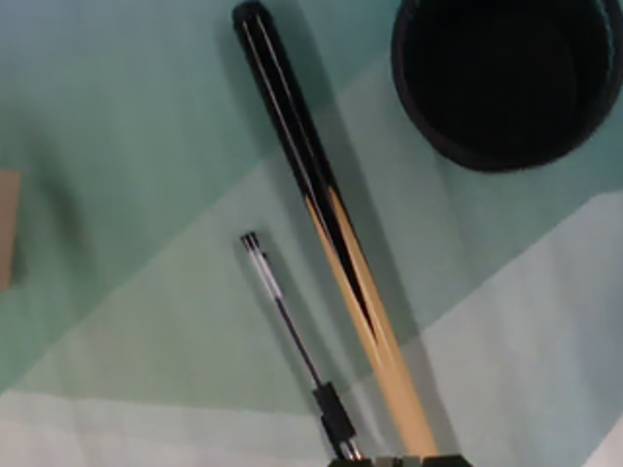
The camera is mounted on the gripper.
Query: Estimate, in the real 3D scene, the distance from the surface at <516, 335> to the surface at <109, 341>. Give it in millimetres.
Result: Roughly 190 mm
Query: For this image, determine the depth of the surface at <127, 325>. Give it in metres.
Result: Roughly 0.42 m
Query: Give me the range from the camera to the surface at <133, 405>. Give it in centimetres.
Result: Roughly 42 cm
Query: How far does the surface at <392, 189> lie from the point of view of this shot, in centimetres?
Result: Roughly 40 cm
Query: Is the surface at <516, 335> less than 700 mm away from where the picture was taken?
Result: Yes
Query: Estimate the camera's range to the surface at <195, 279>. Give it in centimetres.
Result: Roughly 42 cm
